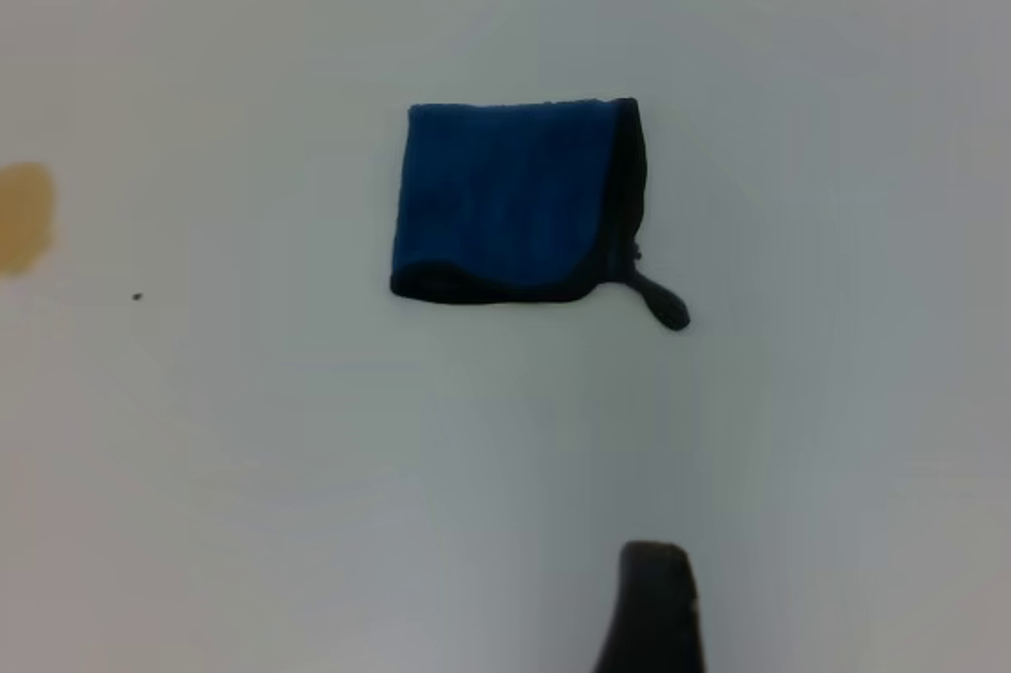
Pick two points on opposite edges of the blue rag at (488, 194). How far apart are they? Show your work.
True size ≈ 12.4 cm
Opposite edges: (402, 185), (643, 213)
Size in pixels = √((643 - 402)² + (213 - 185)²) = 243 px
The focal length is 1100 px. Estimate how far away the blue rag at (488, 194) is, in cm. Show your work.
Distance from the camera = focal length × true size / size in pixels = 1100 × 12.4 / 243 = 56.1 cm
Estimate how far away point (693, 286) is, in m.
0.56
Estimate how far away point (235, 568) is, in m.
0.50
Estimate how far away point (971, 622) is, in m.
0.50
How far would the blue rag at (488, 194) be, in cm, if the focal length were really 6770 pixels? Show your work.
Distance from the camera = focal length × true size / size in pixels = 6770 × 12.4 / 243 = 345.5 cm
